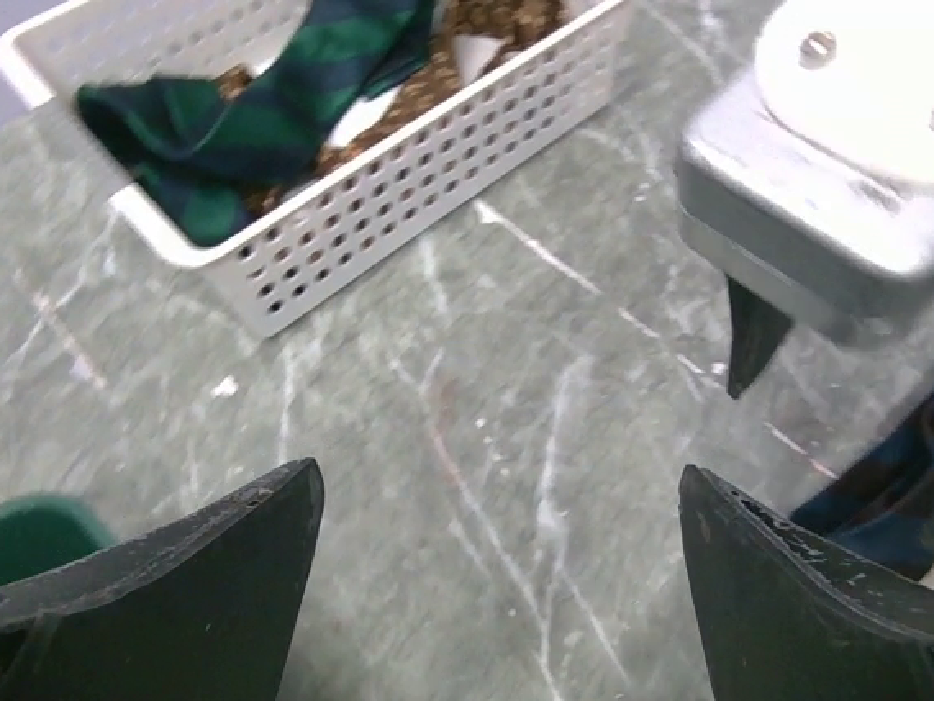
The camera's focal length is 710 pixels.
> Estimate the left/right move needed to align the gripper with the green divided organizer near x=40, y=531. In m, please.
0.175 left
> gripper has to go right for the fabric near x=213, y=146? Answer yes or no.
No.
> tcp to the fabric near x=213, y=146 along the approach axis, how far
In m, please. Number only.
0.253
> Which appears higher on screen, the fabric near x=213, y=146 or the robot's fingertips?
The fabric near x=213, y=146.
